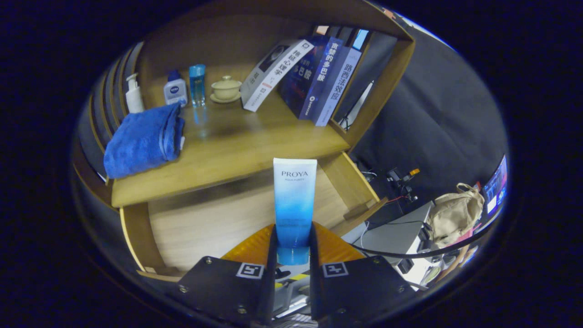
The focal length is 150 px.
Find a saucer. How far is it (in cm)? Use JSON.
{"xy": [213, 98], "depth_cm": 31.0}
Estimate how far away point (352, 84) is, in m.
0.68
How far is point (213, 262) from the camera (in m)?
0.06
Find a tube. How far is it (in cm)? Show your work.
Pixel: (294, 171)
Edges: (275, 211), (313, 211)
Span in pixels = 313 - 275 = 38 px
Physical span: about 3.3 cm
Depth = focal length * physical span / span in pixels = 150 * 3.3 / 38 = 13.0 cm
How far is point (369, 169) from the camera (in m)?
1.07
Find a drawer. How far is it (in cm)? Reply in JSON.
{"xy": [189, 226], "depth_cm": 23.7}
